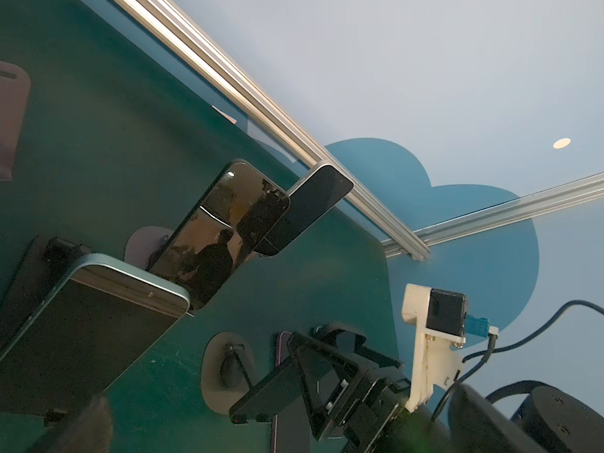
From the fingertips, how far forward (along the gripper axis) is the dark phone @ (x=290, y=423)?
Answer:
21.5 centimeters forward.
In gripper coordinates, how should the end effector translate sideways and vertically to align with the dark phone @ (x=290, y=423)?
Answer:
The gripper should go 2.0 centimeters right and 34.1 centimeters down.
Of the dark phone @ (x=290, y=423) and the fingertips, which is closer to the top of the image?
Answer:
The fingertips are closer to the top edge than the dark phone @ (x=290, y=423).
